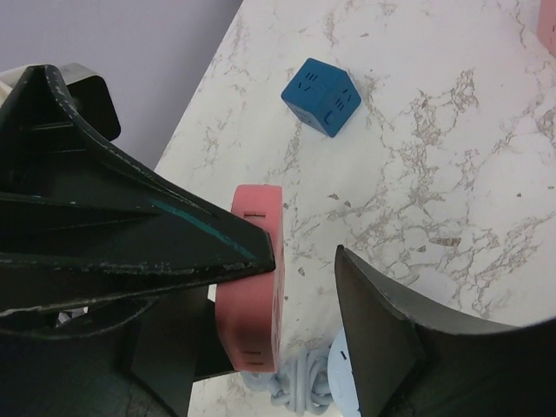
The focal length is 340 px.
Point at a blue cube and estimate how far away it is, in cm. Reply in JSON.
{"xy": [321, 95], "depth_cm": 37.1}
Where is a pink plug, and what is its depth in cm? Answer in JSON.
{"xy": [249, 301], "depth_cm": 9.8}
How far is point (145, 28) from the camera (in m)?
0.57
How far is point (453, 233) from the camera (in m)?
0.31
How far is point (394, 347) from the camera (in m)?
0.07
